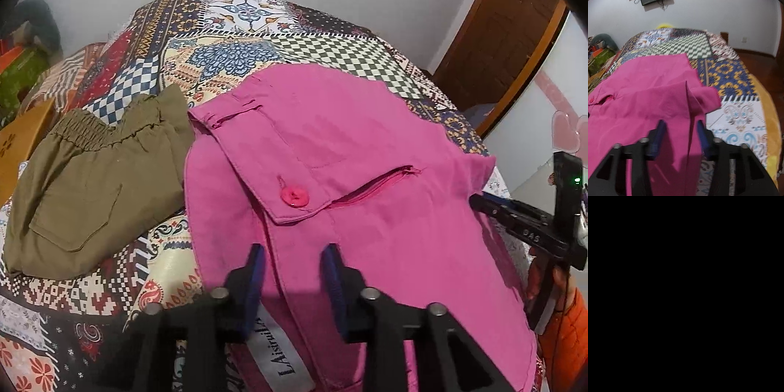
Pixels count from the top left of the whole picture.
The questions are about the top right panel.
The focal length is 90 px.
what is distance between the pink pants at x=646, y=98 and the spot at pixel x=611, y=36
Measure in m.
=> 1.790 meters
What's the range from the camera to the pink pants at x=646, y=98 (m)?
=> 0.131 meters
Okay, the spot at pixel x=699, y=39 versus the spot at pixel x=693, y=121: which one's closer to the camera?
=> The spot at pixel x=693, y=121
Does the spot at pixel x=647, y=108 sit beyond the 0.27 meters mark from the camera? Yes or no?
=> No
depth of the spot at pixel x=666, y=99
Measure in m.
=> 0.125 meters
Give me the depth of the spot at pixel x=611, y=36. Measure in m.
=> 0.931 meters
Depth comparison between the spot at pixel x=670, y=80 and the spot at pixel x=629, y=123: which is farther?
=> The spot at pixel x=670, y=80
